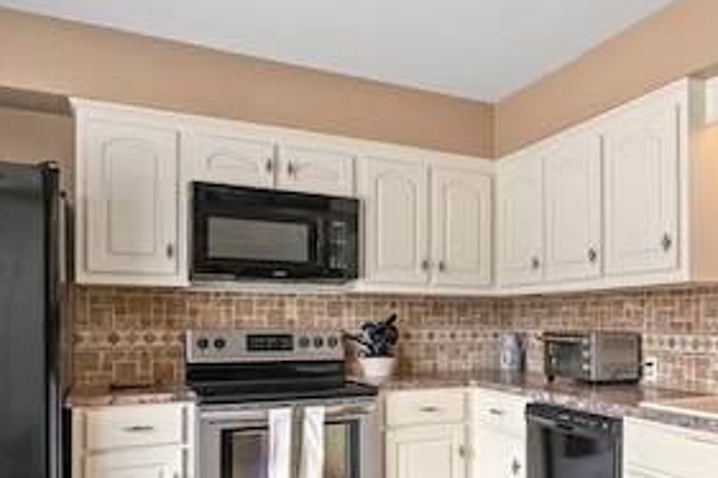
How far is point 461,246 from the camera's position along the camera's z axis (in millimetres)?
3868

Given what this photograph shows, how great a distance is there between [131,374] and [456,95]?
2.25 meters

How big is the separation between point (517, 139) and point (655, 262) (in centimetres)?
148

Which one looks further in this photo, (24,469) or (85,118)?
(85,118)

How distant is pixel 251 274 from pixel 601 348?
168cm

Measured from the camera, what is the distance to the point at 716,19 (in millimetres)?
2370

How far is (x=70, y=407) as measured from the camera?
2.94 meters

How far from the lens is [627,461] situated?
225cm

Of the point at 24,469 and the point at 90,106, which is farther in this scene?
the point at 90,106

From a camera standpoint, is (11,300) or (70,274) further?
(70,274)

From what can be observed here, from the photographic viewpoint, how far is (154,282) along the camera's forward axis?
339 cm

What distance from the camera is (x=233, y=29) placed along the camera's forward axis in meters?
3.40

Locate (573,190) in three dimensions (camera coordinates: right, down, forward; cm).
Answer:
(104, -23, 318)

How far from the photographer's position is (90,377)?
3524mm

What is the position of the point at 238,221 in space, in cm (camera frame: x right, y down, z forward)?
(-51, -7, 348)

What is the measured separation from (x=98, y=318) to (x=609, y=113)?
2.55 meters

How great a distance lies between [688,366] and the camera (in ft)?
9.03

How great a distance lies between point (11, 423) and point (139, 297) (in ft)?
3.25

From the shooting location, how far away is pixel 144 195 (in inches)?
134

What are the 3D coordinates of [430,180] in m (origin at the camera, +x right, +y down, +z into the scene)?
(0.43, -0.32, 3.85)

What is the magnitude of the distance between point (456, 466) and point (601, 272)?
1.26 m
